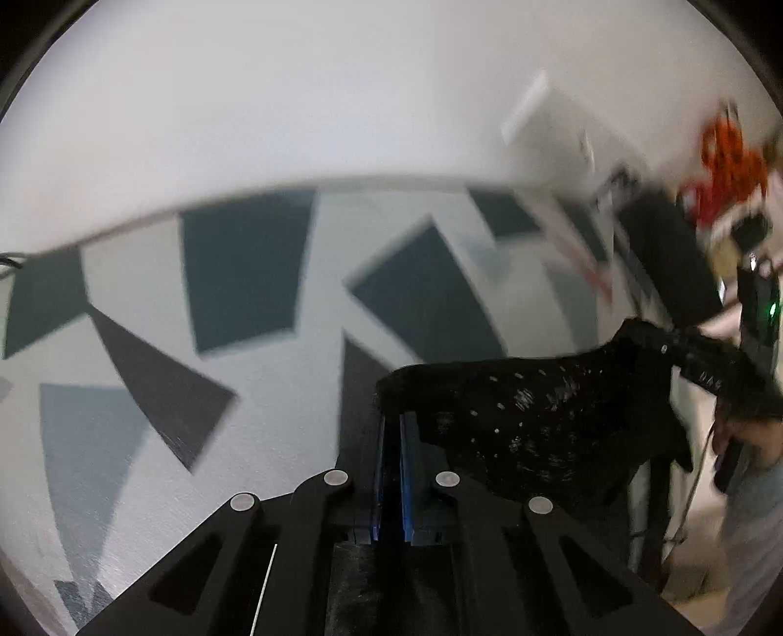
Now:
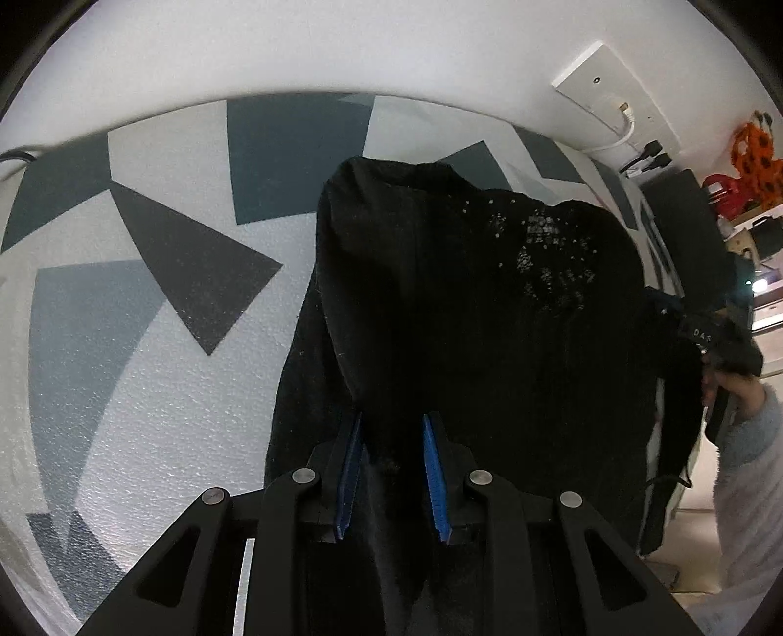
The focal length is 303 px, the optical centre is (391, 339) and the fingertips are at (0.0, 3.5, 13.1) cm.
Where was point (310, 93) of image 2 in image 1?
[255, 199]
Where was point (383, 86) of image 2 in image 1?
[327, 171]
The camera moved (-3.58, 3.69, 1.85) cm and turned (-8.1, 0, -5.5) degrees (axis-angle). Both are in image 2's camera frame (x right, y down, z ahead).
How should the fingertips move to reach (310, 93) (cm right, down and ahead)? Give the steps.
In image 1: (255, 199)
Lens distortion: large, but it mostly cancels out here
Corrected for the turn = (255, 199) rotated by (8.1, 0, 5.5) degrees = (261, 129)
Parallax in x = 261 − 310 = -49 px
Pixels from centre = 261 − 391 = -130 px
Depth = (focal length × move right − pixels from centre × move ahead) / parallax = (303 × (-3.58) − (-130) × 1.85) / (-49) = (-1084.74 − (-240.5)) / (-49) = -844.24 / (-49) = 17.2 cm
Right of the camera ≈ -6.4 cm
Down from the camera ≈ -19.3 cm
From the fingertips = (right, down, depth) − fingertips = (-6.4, -19.3, 17.2) − (0.0, 3.5, 13.1) = (-6.4, -22.8, 4.1) cm
Between the fingers? no
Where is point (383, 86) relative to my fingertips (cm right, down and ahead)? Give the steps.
In image 1: (327, 171)
Lens distortion: too large to triangulate
Depth by eye ≈ 19.1 cm
Right of the camera ≈ -0.7 cm
Down from the camera ≈ -21.7 cm
From the fingertips = (right, down, depth) − fingertips = (-0.7, -21.7, 19.1) − (0.0, 3.5, 13.1) = (-0.7, -25.2, 6.0) cm
Between the fingers? no
